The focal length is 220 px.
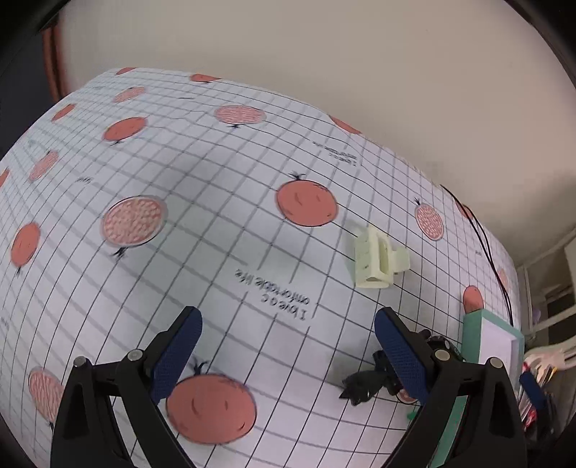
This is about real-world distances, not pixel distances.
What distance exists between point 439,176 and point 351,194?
0.268 metres

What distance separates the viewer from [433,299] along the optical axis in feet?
0.703

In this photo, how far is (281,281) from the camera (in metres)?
0.182

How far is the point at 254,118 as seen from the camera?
0.275 metres

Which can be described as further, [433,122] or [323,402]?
[433,122]

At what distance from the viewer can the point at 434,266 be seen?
23.6 cm

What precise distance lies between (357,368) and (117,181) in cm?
30.3

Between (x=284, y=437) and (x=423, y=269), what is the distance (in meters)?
0.230

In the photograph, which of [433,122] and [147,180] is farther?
[433,122]

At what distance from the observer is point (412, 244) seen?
241 mm

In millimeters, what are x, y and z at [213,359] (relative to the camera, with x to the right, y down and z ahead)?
(-54, 81, 141)

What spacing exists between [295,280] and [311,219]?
0.067 meters

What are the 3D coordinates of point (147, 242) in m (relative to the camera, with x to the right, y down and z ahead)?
(-0.122, -0.005, 0.166)

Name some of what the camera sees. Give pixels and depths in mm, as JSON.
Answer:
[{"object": "patterned tablecloth", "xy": [216, 230], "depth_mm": 188}]

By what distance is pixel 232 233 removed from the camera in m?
0.190

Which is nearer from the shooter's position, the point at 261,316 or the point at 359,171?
the point at 261,316

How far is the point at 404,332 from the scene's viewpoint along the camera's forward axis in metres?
0.081

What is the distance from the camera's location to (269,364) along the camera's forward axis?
15.0 cm
